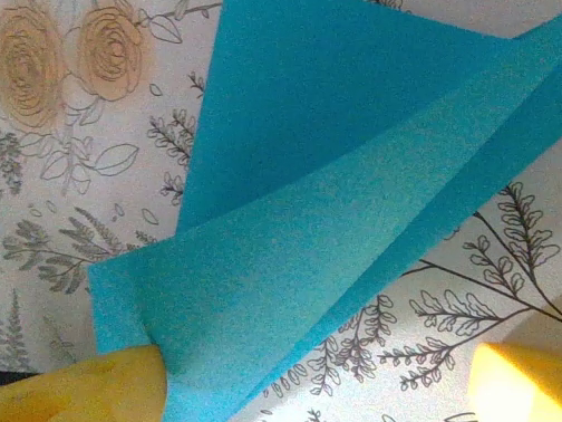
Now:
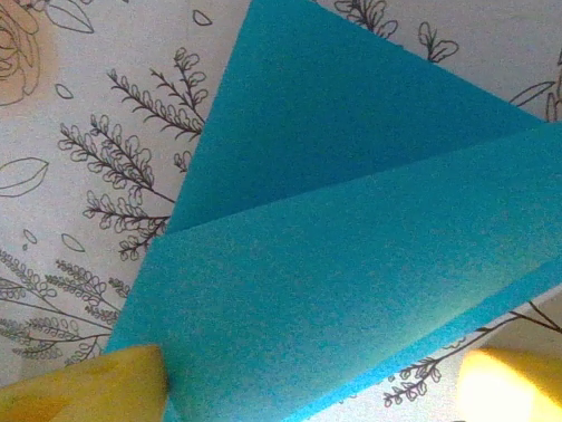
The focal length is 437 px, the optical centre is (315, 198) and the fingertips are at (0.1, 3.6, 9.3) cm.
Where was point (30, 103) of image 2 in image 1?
[131, 99]
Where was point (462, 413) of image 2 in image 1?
[471, 405]
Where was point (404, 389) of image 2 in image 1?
[419, 373]
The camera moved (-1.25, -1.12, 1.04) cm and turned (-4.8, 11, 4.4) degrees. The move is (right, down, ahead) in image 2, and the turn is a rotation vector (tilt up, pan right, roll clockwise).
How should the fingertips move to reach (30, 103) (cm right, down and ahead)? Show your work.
Match in image 1: (131, 99)
Lens distortion: small
Without the rotation = (131, 99) rotated by (4.8, -11, -4.4) degrees = (6, 66)
Disparity in y = 66 − 103 = -37 px
Pixels from centre = 66 − 198 = -132 px
Depth = (focal length × move down − pixels from centre × move ahead) ÷ disparity = (437 × (-1.12) − (-132) × 1.04) ÷ (-37) = (-489.44 − (-137.28)) ÷ (-37) = -352.16 ÷ (-37) = 9.5 cm
Right of the camera = (x − centre x) × depth ÷ focal length = (30 − 315) × 9.5 ÷ 437 = -6.2 cm
Down from the camera = (y − centre y) × depth ÷ focal length = (103 − 198) × 9.5 ÷ 437 = -2.1 cm
From the fingertips = (right, down, depth) − fingertips = (-6.2, -2.1, 9.5) − (0.1, 3.6, 9.3) = (-6.3, -5.7, 0.2) cm
Is that point where the fingertips would close? no
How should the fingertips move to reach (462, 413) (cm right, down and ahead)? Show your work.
Match in image 1: (471, 405)
Lens distortion: small
Without the rotation = (471, 405) rotated by (4.8, -11, -4.4) degrees = (391, 345)
Disparity in x = 391 − 462 = -71 px
Pixels from centre = 391 − 315 = 76 px
Depth = (focal length × move right − pixels from centre × move ahead) ÷ disparity = (437 × (-1.25) − 76 × 1.04) ÷ (-71) = (-546.25 − 79.04) ÷ (-71) = -625.29 ÷ (-71) = 8.8 cm
Right of the camera = (x − centre x) × depth ÷ focal length = (462 − 315) × 8.8 ÷ 437 = 3.0 cm
Down from the camera = (y − centre y) × depth ÷ focal length = (413 − 198) × 8.8 ÷ 437 = 4.3 cm
From the fingertips = (right, down, depth) − fingertips = (3.0, 4.3, 8.8) − (0.1, 3.6, 9.3) = (2.9, 0.7, -0.5) cm
Is that point where the fingertips would close? maybe
